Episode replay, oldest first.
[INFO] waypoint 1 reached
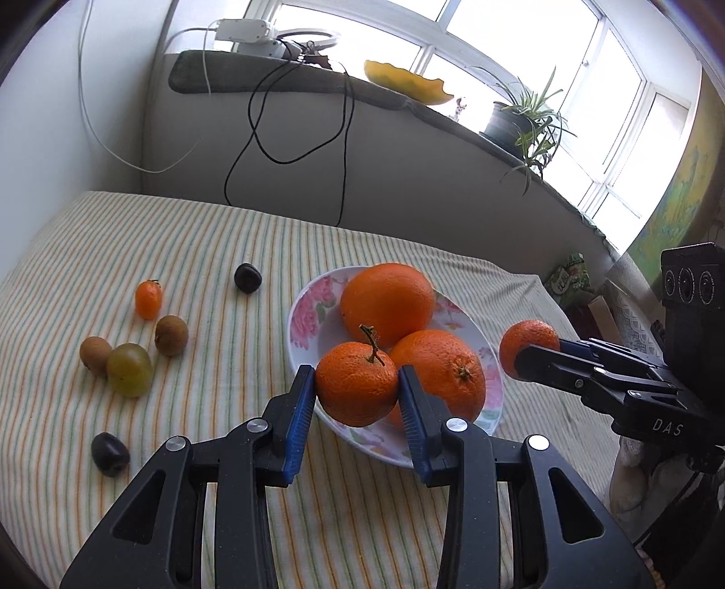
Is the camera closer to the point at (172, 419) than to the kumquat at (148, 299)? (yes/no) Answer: yes
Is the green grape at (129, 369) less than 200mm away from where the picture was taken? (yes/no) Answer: yes
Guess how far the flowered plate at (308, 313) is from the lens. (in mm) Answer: 194mm
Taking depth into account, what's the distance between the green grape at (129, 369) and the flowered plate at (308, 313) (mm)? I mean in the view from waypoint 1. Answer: 128mm
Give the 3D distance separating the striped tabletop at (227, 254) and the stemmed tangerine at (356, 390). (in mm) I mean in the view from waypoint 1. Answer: 199mm
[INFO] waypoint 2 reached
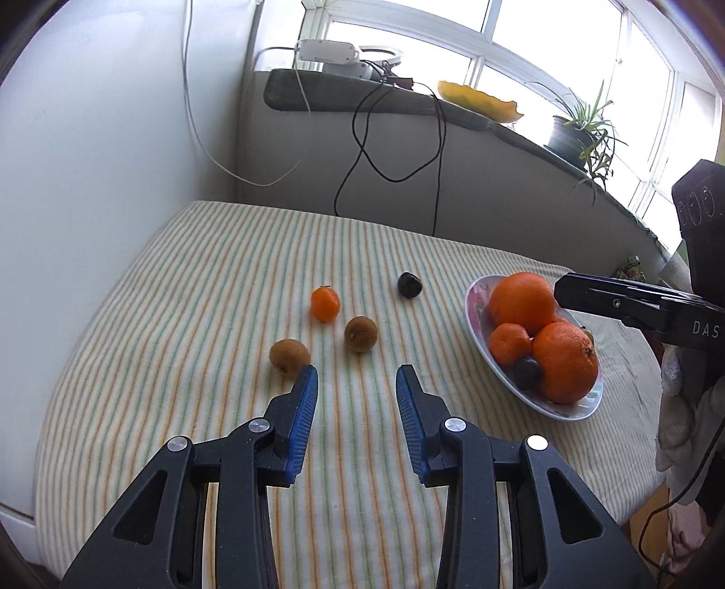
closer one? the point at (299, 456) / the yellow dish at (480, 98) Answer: the point at (299, 456)
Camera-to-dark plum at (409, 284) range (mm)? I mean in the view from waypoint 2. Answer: 255mm
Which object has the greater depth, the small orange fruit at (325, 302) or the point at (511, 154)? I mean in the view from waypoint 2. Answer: the point at (511, 154)
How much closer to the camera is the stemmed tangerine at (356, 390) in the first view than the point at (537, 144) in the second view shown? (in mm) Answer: 331mm
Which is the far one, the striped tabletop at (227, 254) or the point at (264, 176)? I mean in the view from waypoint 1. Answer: the point at (264, 176)
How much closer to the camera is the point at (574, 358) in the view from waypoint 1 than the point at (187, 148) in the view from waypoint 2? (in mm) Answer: 165mm
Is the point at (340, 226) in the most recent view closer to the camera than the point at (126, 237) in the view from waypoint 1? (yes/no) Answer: no
